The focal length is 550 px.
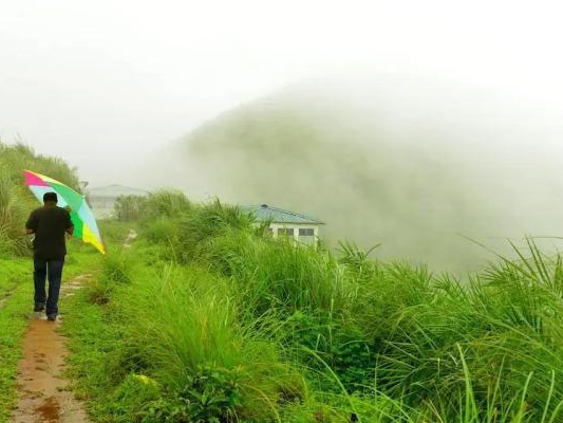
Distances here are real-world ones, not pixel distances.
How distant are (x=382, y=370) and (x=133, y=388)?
7.30 ft

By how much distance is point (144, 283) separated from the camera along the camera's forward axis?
23.6ft

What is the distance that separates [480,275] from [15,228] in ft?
39.3

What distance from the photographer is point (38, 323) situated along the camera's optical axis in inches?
283

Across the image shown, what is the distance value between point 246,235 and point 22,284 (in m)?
4.07

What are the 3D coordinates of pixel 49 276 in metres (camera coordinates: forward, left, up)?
(7.49, 3.17, -0.89)

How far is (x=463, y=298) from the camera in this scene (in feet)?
17.4

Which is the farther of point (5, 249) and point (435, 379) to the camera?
point (5, 249)

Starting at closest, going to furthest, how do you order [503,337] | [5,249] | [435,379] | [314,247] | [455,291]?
[503,337], [435,379], [455,291], [314,247], [5,249]

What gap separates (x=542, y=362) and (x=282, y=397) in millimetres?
1932

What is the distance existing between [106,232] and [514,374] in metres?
23.5

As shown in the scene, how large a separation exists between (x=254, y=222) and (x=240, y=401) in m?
11.6

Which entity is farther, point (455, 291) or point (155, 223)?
point (155, 223)

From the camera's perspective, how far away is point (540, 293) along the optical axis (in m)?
4.38

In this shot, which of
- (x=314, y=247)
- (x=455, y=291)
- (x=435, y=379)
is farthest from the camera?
(x=314, y=247)

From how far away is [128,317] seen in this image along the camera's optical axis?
685 centimetres

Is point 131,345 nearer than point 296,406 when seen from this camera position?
No

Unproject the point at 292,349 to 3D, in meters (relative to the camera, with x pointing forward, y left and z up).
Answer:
(5.21, -0.10, -1.32)

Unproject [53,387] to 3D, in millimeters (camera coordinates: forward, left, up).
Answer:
(4925, 2043, -1576)

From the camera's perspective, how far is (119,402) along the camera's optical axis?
14.7ft

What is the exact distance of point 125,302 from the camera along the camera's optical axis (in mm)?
7478

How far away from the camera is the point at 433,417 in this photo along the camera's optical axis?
4.19m

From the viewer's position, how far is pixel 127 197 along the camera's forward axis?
122 feet
